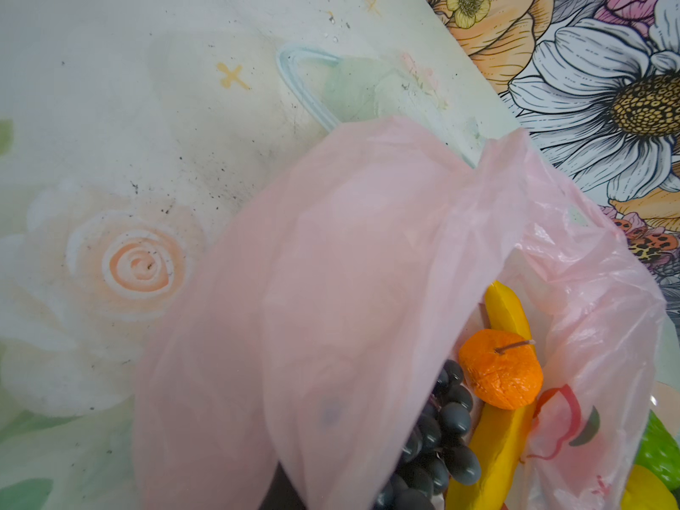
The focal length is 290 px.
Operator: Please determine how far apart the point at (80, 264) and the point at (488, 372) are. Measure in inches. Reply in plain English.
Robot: About 10.3 inches apart.
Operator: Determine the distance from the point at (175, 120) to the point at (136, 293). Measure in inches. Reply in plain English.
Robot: It comes to 3.8 inches.
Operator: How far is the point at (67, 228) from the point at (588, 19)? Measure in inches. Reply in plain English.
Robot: About 21.9 inches.
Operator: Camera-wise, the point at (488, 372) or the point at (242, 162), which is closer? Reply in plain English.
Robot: It's the point at (242, 162).
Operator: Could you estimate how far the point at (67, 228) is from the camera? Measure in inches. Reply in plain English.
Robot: Somewhere near 4.7 inches.
